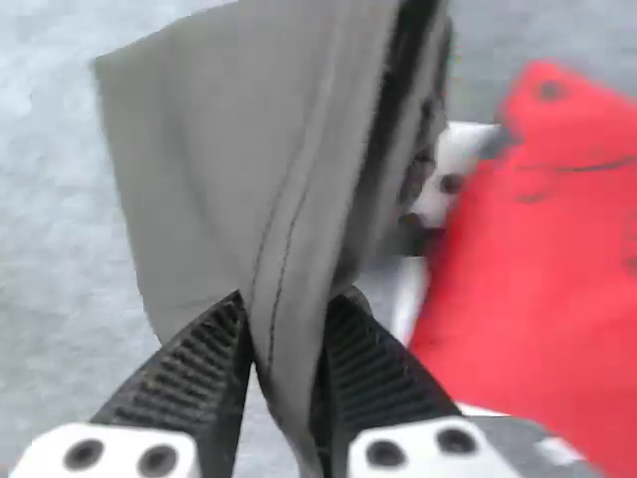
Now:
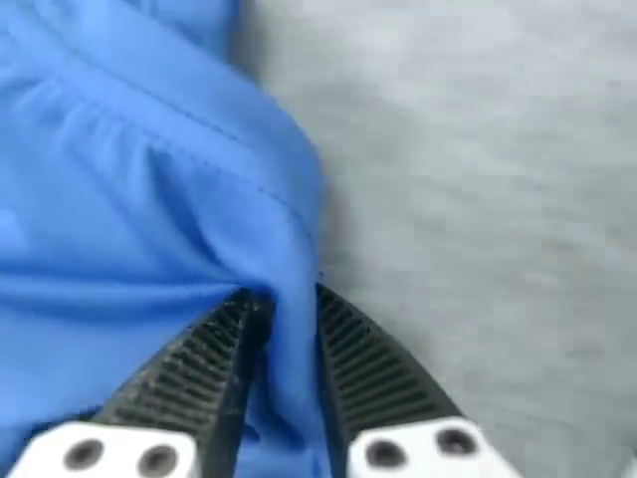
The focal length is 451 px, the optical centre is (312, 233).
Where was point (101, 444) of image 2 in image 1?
on the gripper
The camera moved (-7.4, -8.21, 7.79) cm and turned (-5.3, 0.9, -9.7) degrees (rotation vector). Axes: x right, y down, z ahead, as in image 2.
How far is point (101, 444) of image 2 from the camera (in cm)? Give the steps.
In image 1: it moves with the camera, so can't triangulate
Depth by eye ≈ 7.4 cm
